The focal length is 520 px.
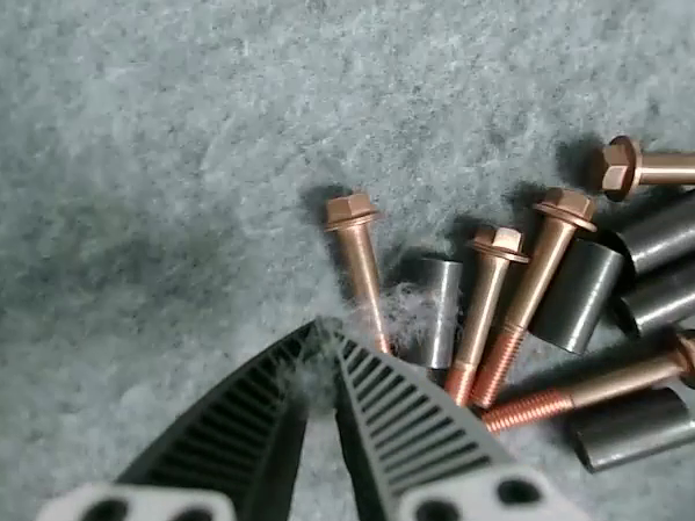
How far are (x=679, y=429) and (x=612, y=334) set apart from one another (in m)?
0.032

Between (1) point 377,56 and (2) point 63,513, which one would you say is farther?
(1) point 377,56

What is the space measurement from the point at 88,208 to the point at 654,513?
0.212 m

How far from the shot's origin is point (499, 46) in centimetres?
16.7

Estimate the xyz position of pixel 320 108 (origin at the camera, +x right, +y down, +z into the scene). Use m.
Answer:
(-0.009, -0.049, 0.170)

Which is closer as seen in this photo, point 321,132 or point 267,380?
point 267,380

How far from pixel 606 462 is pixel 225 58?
17.3cm

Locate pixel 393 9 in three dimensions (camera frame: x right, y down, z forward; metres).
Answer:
(0.015, -0.080, 0.168)

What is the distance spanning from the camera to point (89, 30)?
0.571 feet

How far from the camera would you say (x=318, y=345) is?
12.1cm

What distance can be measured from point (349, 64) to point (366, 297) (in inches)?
2.97

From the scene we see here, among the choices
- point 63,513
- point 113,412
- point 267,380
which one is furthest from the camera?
point 113,412

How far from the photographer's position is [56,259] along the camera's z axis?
6.99 inches

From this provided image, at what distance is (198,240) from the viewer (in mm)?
174

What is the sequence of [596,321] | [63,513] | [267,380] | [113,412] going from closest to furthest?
[63,513]
[267,380]
[596,321]
[113,412]

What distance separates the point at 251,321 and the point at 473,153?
0.091 m

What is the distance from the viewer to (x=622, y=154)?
153 mm

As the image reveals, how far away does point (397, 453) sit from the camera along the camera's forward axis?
87mm

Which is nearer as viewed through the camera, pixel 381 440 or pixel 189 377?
pixel 381 440

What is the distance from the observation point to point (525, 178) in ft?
0.550

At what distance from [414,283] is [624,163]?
70 millimetres

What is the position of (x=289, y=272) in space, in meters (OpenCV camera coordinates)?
(-0.019, 0.004, 0.173)

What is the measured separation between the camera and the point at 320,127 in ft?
0.560
